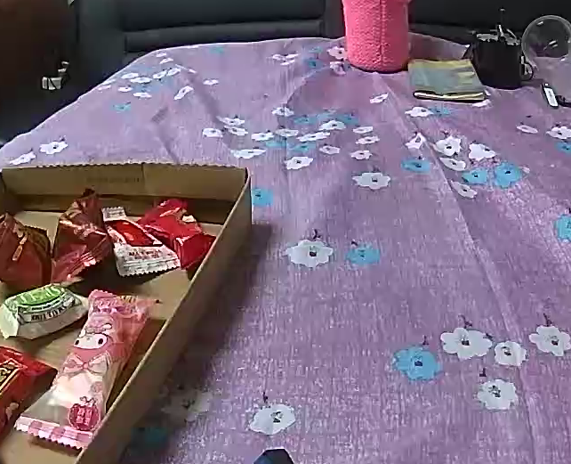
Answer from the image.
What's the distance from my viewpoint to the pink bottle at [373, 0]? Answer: roughly 59.2 centimetres
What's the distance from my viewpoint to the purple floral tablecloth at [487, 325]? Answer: roughly 27.2 centimetres
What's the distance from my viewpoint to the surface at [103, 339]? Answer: roughly 23.4 centimetres
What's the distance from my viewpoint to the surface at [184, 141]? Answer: roughly 47.3 centimetres
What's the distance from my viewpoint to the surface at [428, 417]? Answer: roughly 22.5 centimetres
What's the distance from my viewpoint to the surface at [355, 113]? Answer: roughly 51.9 centimetres
